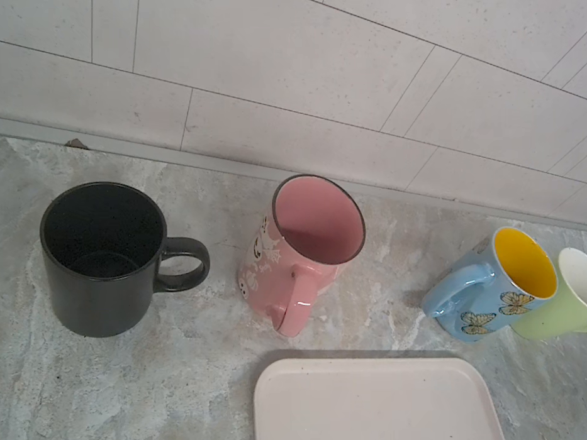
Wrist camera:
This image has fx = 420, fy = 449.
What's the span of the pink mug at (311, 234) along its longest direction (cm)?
About 13.1cm.
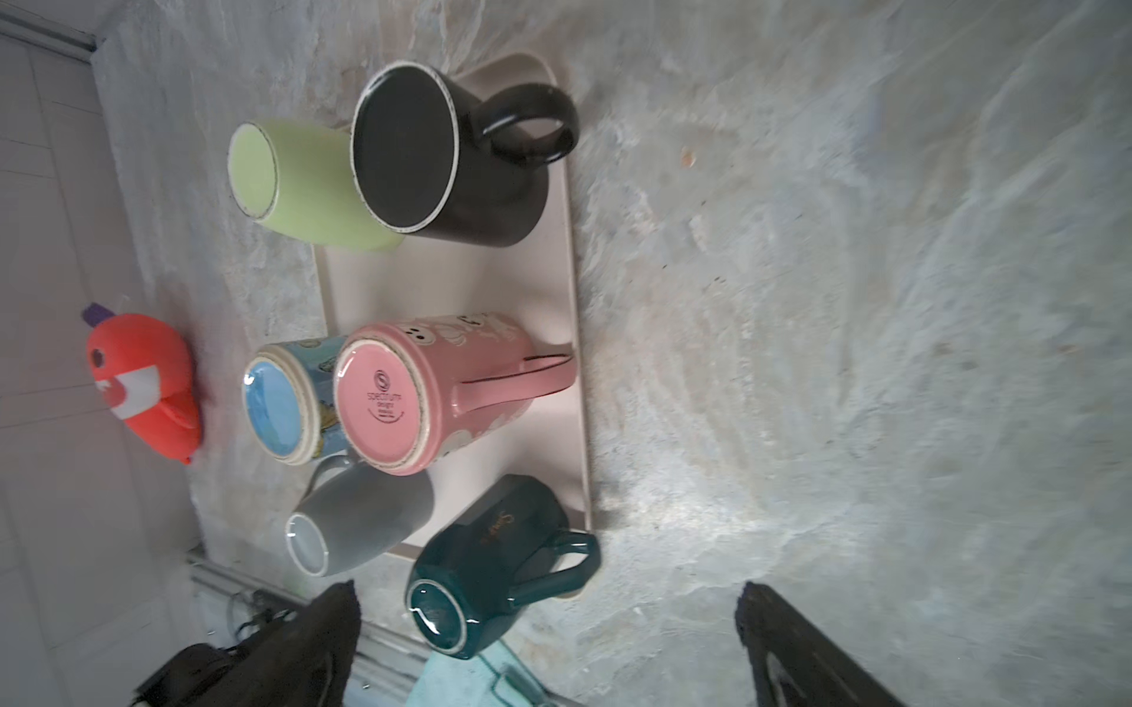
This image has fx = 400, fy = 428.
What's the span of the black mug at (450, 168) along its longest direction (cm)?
About 12.2cm.
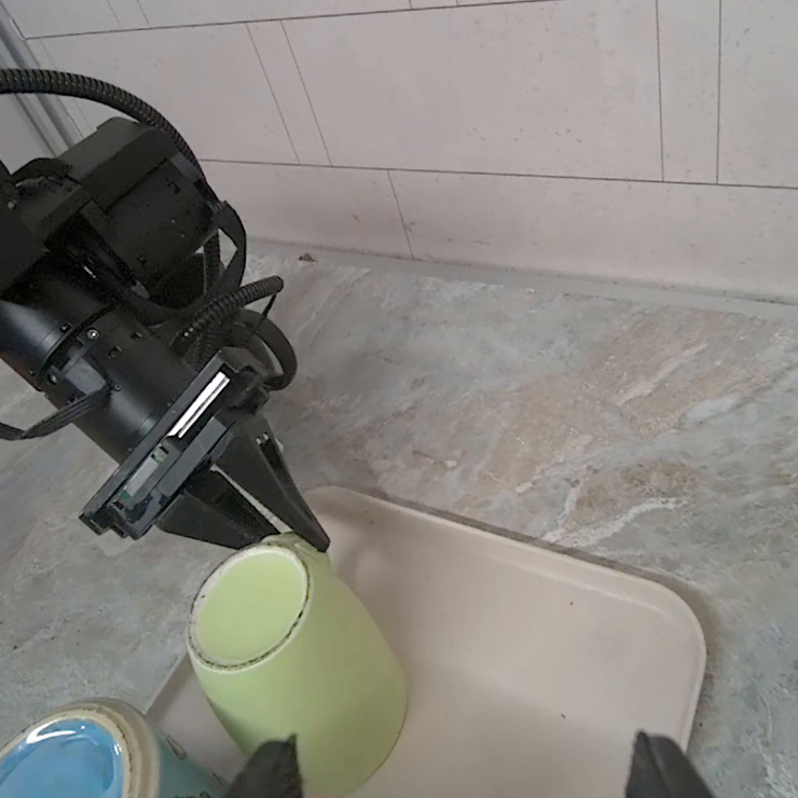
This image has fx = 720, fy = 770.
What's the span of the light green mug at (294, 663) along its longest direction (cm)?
About 12.1cm.
